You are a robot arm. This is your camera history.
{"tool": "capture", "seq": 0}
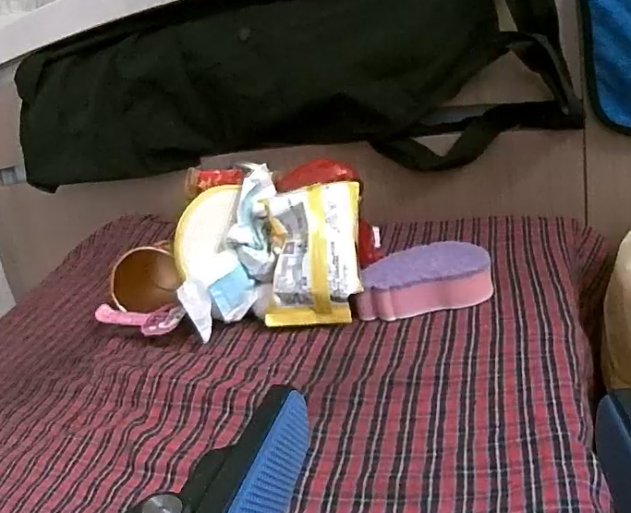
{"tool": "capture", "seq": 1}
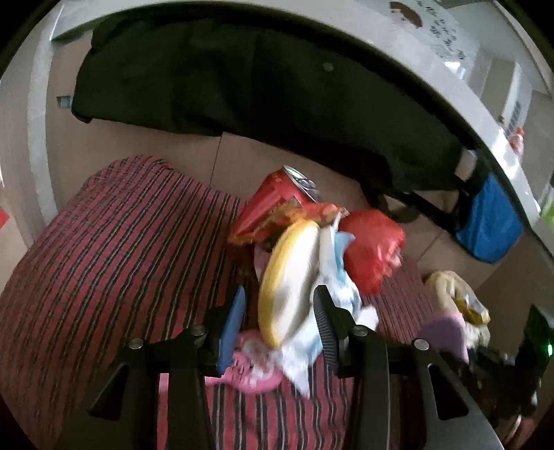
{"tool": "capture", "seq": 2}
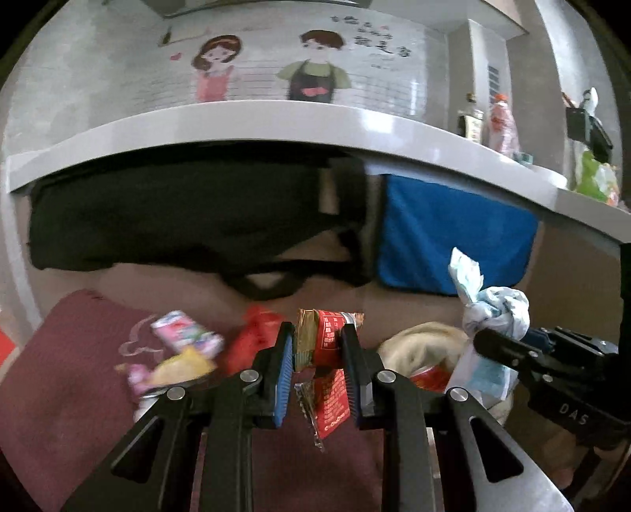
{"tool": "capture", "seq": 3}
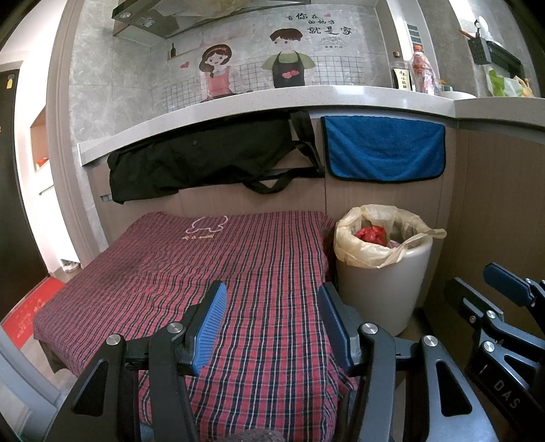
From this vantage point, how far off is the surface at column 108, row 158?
592mm
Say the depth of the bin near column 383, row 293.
368mm
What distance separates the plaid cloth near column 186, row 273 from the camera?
363mm
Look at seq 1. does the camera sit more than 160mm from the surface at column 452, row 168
yep
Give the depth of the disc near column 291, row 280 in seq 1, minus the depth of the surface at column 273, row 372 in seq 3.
-44mm
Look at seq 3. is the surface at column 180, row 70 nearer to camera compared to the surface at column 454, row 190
nope
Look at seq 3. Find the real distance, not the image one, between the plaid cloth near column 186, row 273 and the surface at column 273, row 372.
247mm
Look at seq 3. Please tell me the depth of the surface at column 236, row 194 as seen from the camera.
604mm
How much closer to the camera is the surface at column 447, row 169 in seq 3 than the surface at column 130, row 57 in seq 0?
170mm
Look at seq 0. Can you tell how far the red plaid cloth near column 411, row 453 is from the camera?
291mm
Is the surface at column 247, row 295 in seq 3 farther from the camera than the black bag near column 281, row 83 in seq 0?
nope
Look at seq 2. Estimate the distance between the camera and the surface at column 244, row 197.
284mm
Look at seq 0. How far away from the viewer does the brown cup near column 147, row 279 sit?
488mm
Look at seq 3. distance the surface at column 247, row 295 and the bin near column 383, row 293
267mm
